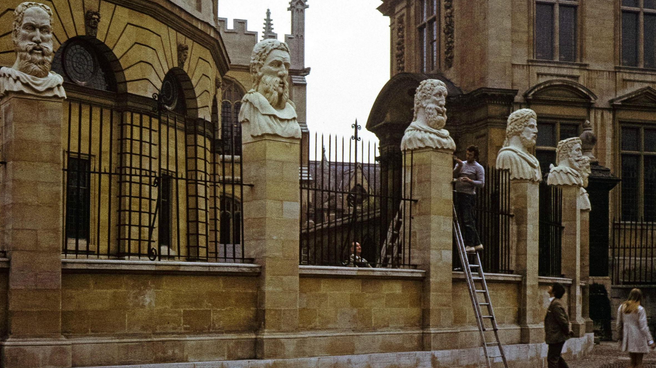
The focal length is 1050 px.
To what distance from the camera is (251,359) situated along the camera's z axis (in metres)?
13.2

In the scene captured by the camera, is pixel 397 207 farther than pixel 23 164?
Yes

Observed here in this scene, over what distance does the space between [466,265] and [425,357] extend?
5.06 feet

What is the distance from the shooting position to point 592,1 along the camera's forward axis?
31.7 meters

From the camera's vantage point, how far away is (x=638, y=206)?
104 feet

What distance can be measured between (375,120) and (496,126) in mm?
5167

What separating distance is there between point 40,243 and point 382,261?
20.1 feet

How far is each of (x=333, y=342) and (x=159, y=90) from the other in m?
12.0

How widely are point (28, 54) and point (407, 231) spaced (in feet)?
21.0

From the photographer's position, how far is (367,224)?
15.6 m

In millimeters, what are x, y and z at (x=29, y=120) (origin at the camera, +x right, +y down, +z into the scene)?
(-3324, -703, 11732)

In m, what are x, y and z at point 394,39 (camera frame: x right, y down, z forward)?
(2.43, -5.33, 38.66)

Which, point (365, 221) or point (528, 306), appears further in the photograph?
point (365, 221)

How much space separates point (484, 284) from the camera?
1604 cm

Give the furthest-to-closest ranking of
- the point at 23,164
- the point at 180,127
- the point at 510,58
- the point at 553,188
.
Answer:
the point at 510,58
the point at 180,127
the point at 553,188
the point at 23,164

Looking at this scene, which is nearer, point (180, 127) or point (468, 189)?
point (468, 189)

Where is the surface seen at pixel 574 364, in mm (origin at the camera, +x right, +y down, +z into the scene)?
(4365, 3201, 18704)

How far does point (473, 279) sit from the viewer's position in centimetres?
1643

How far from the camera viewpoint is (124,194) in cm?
1957

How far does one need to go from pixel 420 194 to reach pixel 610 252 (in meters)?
16.1

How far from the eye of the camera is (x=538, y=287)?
1835 centimetres

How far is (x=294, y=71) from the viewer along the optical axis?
59404mm

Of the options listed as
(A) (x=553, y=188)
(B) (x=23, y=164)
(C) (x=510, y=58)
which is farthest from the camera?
(C) (x=510, y=58)
